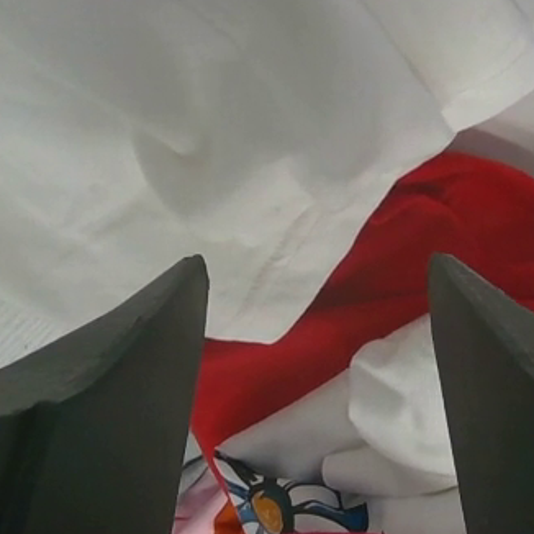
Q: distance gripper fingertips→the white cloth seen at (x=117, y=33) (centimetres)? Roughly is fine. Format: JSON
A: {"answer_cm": 7}
